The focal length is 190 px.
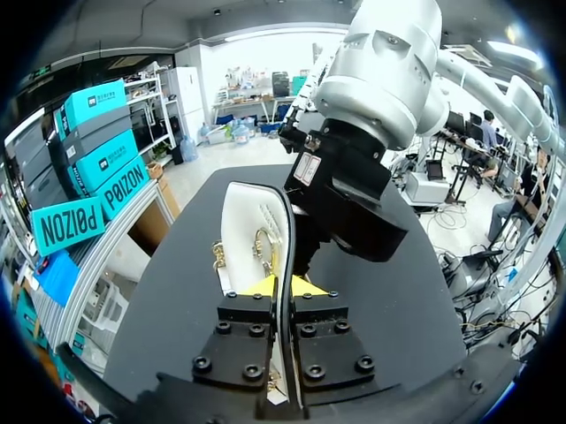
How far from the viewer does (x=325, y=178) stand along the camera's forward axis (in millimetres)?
135

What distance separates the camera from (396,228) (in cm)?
10.4

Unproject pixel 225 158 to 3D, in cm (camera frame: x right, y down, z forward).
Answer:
(-100.6, -91.6, 308.5)

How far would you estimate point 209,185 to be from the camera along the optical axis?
2.185 feet

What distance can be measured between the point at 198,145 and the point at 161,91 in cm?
169.2

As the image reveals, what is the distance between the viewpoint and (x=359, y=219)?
11.0 centimetres

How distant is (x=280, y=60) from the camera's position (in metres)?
3.487

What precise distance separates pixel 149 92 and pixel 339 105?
3869 mm

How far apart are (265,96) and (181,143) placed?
229.5cm

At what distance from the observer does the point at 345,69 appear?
111 mm

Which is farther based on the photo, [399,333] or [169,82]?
[169,82]

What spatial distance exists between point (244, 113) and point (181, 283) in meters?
4.767

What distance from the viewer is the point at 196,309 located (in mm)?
293

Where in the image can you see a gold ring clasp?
[263,248]

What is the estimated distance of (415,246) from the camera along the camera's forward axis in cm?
35.8

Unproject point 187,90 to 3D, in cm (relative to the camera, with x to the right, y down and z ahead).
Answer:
(-214.3, -272.7, 319.4)

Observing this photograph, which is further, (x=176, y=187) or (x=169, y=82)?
(x=169, y=82)

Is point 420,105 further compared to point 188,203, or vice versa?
point 188,203
